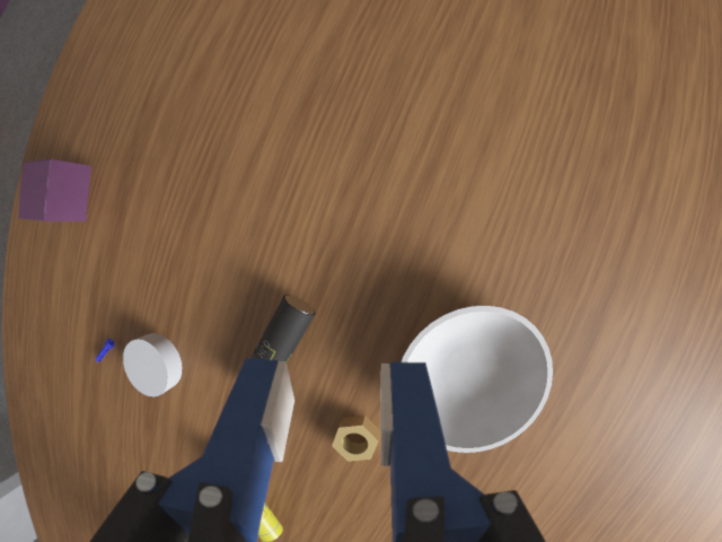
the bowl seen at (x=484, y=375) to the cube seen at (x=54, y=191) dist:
31.8 cm.
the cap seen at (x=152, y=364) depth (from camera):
21.3 cm.
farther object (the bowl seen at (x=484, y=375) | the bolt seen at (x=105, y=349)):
The bolt.
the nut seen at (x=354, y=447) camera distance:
21.3 cm.
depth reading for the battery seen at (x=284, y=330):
19.5 cm.
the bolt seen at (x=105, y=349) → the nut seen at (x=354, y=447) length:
20.4 cm.
